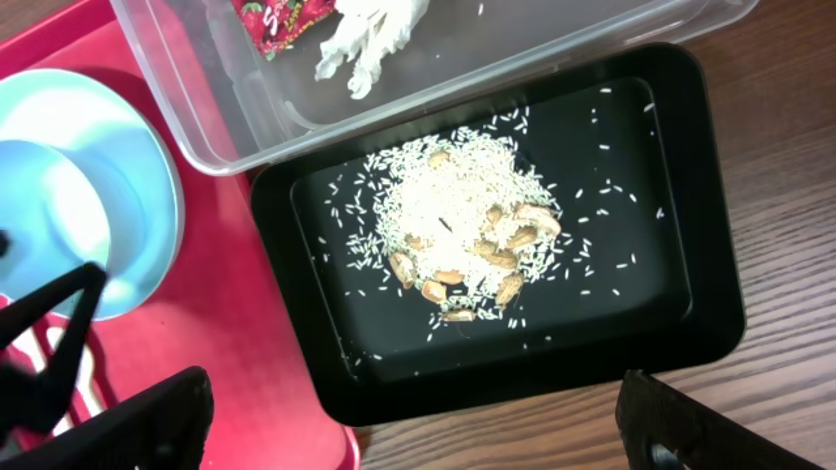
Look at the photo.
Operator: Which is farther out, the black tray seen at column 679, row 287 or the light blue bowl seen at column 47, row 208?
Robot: The light blue bowl.
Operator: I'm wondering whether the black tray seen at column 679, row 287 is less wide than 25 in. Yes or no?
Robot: Yes.
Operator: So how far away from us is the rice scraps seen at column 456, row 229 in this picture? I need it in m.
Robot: Roughly 0.284 m.
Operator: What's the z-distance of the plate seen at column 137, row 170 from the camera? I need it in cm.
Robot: Roughly 30.2 cm.
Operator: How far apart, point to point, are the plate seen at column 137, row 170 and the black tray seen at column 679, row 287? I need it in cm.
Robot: Roughly 38.3 cm.
